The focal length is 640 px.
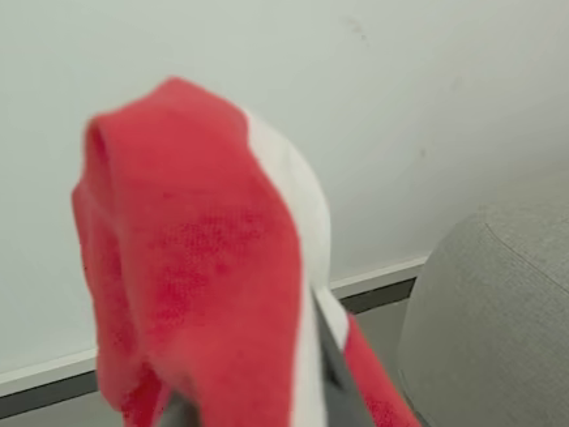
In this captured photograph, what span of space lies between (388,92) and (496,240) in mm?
271

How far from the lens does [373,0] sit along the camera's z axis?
71.6 cm

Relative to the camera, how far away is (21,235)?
660 mm

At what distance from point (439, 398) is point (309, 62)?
0.39 meters

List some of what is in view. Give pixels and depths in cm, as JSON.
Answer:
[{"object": "seat", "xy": [552, 327], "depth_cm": 52.7}]

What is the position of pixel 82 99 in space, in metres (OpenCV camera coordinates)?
(-0.198, -0.112, 0.619)

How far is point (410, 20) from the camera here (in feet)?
2.47

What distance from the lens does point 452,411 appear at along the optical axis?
639 millimetres

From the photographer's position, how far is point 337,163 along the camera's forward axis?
2.672 ft

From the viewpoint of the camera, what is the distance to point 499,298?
57.0 cm

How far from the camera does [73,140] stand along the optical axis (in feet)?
2.08

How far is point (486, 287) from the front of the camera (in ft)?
1.91

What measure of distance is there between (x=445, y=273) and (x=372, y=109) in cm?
25.2

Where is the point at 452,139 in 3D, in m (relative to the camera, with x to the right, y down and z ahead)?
(0.227, -0.100, 0.883)
